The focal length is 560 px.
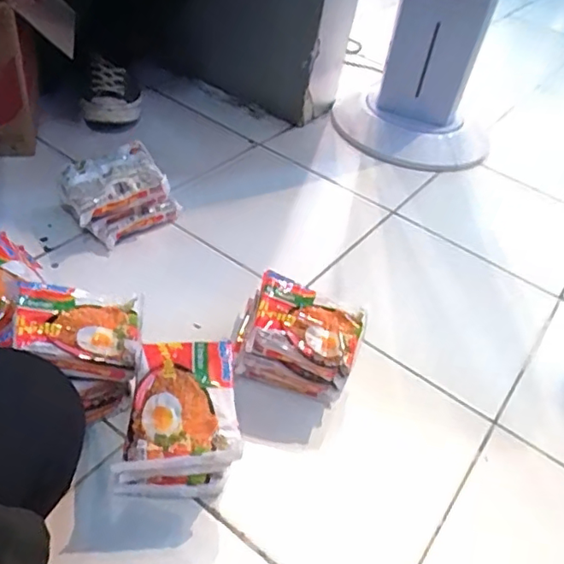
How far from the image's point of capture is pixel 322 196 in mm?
1015

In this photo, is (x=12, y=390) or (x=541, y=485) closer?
(x=12, y=390)

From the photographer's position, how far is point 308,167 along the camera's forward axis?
3.375 feet

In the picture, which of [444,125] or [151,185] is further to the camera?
[444,125]

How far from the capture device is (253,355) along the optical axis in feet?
1.97

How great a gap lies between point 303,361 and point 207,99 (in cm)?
79.8

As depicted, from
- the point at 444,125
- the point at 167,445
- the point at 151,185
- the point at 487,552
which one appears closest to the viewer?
the point at 167,445

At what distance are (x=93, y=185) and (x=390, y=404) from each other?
0.49 meters

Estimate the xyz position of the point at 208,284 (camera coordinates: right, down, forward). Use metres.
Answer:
(-0.102, 0.004, 0.772)

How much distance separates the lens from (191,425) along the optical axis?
50.1 centimetres

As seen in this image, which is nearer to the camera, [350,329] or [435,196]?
[350,329]

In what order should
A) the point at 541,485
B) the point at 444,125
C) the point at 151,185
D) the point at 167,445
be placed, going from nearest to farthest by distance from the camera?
the point at 167,445
the point at 541,485
the point at 151,185
the point at 444,125

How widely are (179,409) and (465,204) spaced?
0.82 metres

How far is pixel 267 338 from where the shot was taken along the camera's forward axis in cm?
58.7

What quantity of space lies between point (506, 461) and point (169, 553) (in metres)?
0.38

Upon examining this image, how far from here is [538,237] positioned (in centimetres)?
119.3

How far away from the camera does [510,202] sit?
112.3 cm

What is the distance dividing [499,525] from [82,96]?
3.167 feet

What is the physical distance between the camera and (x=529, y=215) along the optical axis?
45.35 inches

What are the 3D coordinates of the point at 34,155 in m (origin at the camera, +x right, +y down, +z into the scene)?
(-0.425, -0.216, 0.960)

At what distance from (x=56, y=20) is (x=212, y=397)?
0.68m

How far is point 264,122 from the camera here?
1143 millimetres

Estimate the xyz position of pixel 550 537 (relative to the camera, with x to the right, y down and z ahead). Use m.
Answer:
(0.279, 0.265, 0.581)
